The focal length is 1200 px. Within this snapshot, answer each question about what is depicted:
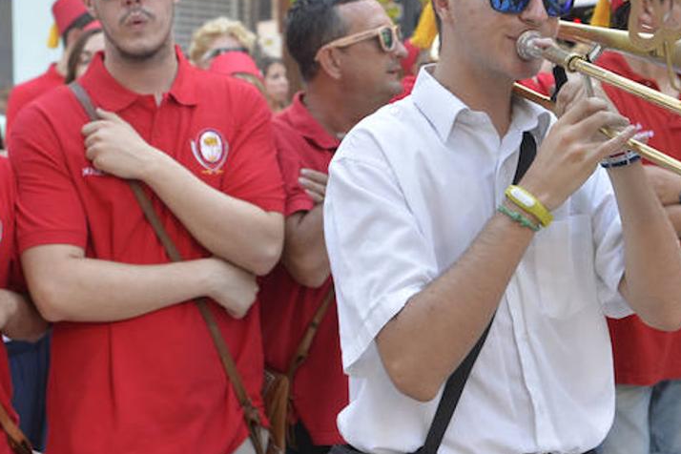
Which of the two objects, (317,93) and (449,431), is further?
(317,93)

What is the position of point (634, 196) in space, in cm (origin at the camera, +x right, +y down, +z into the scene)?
(57, -6, 231)

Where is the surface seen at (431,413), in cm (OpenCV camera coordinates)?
(18, 36, 235)

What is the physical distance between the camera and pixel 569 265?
244 cm

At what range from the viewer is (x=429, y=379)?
2.17m

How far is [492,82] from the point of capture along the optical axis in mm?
2464

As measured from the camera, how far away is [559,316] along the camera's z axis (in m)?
2.41

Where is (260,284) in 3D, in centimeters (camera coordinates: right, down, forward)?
(-24, 17, 366)

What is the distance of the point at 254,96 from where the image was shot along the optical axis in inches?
136

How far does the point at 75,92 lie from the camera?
3252 millimetres

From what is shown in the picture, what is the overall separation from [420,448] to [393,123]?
2.12 feet

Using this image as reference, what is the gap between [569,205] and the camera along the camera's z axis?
2.49 meters

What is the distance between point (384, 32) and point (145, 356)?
132 centimetres

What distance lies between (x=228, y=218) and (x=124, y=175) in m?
0.29

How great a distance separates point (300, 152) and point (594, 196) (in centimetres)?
133

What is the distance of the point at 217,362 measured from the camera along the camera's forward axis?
3.20 m

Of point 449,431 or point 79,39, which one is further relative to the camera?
point 79,39

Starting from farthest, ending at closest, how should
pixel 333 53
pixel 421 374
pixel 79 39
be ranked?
pixel 79 39
pixel 333 53
pixel 421 374

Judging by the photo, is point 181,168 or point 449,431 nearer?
point 449,431

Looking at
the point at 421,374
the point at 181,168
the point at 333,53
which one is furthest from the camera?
the point at 333,53

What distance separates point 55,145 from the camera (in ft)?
10.3

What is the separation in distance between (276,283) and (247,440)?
1.79 feet

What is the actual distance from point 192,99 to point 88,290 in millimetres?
642
